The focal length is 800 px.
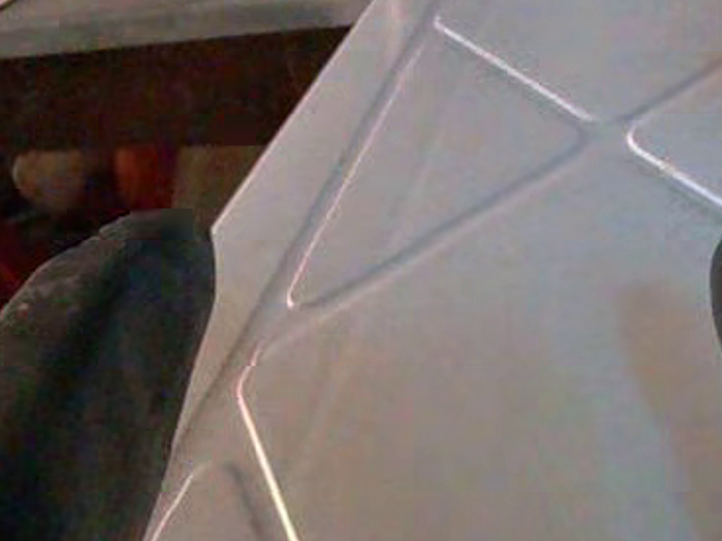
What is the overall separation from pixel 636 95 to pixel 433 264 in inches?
3.10

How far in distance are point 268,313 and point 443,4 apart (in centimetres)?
15.6

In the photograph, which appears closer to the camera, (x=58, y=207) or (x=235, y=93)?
(x=235, y=93)

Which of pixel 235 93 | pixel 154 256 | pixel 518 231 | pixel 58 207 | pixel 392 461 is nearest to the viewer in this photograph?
pixel 154 256

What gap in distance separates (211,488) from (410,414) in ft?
0.12

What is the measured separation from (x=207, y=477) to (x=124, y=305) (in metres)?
0.07

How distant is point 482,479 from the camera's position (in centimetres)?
12.8

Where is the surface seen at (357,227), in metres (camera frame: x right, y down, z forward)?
(-0.001, -0.010, 0.188)

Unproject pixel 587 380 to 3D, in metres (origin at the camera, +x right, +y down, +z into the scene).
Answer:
(0.040, 0.019, 0.137)

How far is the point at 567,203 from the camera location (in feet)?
0.57

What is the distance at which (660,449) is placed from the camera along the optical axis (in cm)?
12.4

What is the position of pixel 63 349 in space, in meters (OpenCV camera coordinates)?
(-0.025, 0.007, 0.068)

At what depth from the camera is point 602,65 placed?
216mm

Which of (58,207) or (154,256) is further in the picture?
(58,207)

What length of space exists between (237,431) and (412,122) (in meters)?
0.10

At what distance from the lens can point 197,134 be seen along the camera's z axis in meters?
0.41

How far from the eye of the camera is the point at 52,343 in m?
0.07

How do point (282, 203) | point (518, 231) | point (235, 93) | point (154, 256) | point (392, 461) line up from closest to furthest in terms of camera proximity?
1. point (154, 256)
2. point (392, 461)
3. point (518, 231)
4. point (282, 203)
5. point (235, 93)

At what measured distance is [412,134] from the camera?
0.21 m

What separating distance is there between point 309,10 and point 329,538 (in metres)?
0.25

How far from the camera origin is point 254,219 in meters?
0.20

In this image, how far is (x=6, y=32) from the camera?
1.265 ft

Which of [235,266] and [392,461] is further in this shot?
[235,266]
